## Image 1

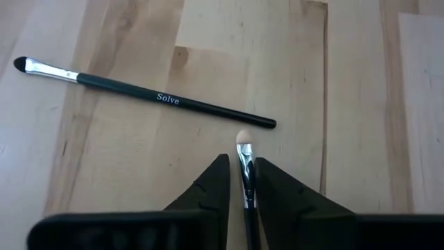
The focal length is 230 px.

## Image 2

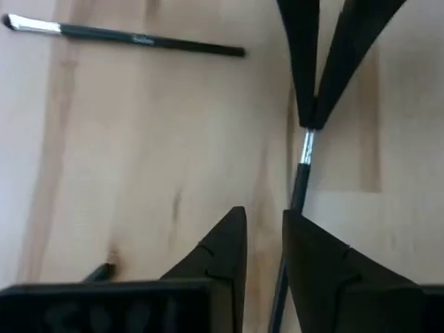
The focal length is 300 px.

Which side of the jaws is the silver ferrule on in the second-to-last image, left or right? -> left
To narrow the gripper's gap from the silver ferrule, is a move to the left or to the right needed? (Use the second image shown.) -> left
